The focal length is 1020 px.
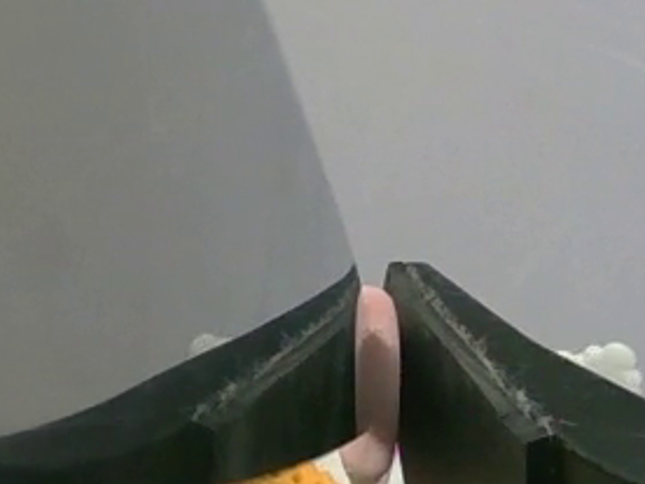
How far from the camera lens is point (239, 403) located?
0.295ft

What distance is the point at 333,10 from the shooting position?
1.412 feet

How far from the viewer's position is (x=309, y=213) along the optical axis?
1.573 feet

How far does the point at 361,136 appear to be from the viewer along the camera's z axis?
1.497 ft

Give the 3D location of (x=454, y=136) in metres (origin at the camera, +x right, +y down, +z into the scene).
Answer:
(0.054, -0.045, 0.432)

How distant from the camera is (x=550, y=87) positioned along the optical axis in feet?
1.31

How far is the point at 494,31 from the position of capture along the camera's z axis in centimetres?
39.8

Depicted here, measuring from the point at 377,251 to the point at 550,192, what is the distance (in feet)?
0.31

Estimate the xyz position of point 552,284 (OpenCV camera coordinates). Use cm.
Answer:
(9.6, 1.7, 44.4)

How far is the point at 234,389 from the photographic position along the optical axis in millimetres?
93

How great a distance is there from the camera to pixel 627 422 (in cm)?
8.8

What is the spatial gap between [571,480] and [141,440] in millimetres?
31

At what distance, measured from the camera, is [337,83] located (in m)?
0.45

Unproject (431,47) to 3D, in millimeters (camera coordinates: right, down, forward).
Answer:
(43, -80, 416)

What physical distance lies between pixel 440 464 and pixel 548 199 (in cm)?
33.1

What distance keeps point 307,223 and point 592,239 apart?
12.9 cm
